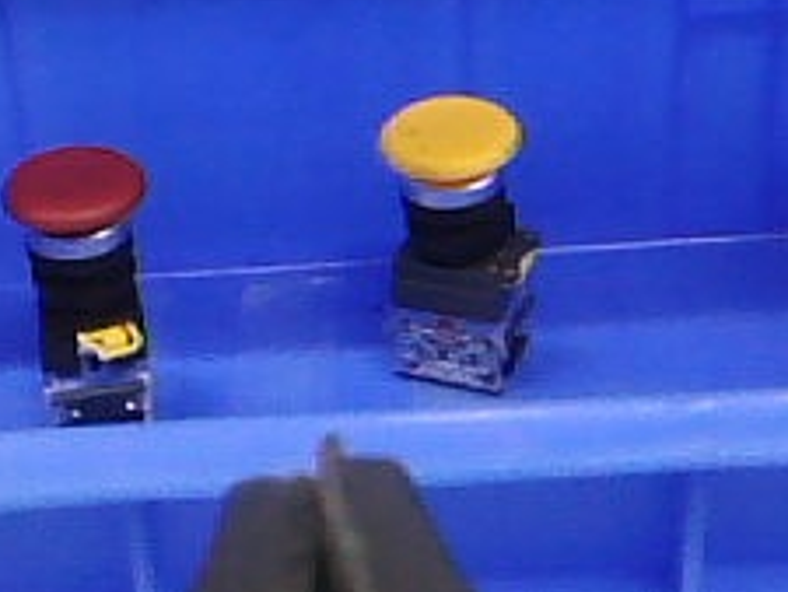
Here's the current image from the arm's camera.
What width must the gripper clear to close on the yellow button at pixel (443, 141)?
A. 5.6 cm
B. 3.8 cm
B
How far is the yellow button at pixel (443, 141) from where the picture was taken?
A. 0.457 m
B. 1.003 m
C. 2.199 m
A
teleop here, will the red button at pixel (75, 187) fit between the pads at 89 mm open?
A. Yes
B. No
A
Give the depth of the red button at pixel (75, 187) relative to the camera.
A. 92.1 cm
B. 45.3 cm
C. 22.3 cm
B
